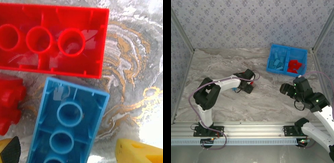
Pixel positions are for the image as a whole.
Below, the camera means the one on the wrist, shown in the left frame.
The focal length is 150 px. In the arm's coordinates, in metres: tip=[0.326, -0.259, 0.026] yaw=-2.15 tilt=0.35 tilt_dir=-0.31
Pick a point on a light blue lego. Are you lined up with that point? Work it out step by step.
Light blue lego: at (66, 140)
Where the gripper would land: (66, 146)
Gap right in the image ≈ 0.001 m
Gap up in the image ≈ 0.008 m
Image right, in the arm's axes = (cos(yaw), sin(yaw)) = (cos(-2.15), sin(-2.15)) = (-0.547, -0.837)
Image up, in the arm's axes = (-sin(yaw), cos(yaw)) = (0.837, -0.547)
Move = gap right × image right + gap up × image up = 0.001 × (-0.547, -0.837) + 0.008 × (0.837, -0.547) = (0.006, -0.005) m
New position = tip + move = (0.326, -0.259) + (0.006, -0.005) = (0.332, -0.264) m
Distance to move = √(0.006² + (-0.005)²) = 0.008 m
Lined up (within 0.02 m)? 0.008 < 0.02, so yes
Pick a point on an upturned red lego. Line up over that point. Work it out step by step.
Upturned red lego: at (41, 40)
Where the gripper would land: (66, 146)
Gap right in the image ≈ -0.014 m
Gap up in the image ≈ 0.065 m
Image right, in the arm's axes = (cos(yaw), sin(yaw)) = (cos(-2.15), sin(-2.15)) = (-0.547, -0.837)
Image up, in the arm's axes = (-sin(yaw), cos(yaw)) = (0.837, -0.547)
Move = gap right × image right + gap up × image up = -0.014 × (-0.547, -0.837) + 0.065 × (0.837, -0.547) = (0.062, -0.024) m
New position = tip + move = (0.326, -0.259) + (0.062, -0.024) = (0.388, -0.283) m
Distance to move = √(0.062² + (-0.024)²) = 0.066 m
Lined up before moving (within 0.02 m)? 0.066 ≥ 0.02, so no
